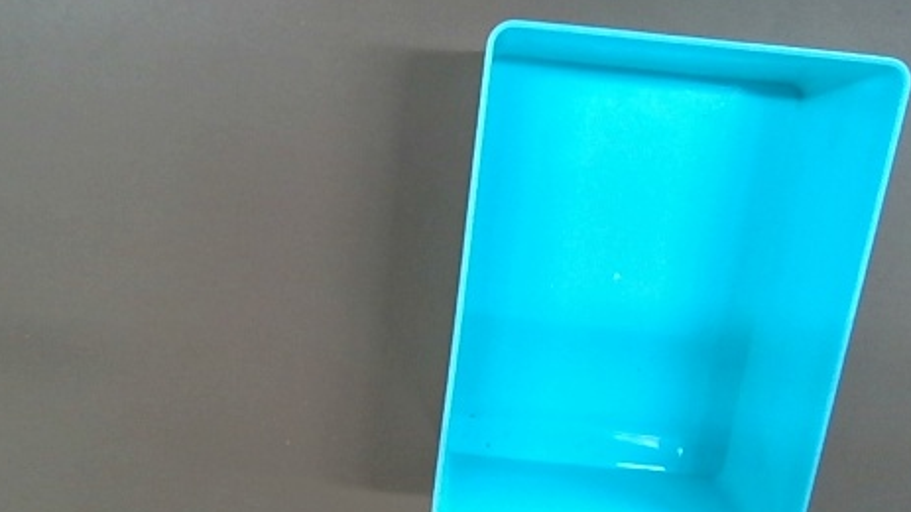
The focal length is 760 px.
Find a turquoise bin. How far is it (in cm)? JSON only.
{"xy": [675, 193], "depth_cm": 55.0}
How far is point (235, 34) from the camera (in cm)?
53.4
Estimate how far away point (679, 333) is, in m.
0.572
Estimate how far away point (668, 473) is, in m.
0.596
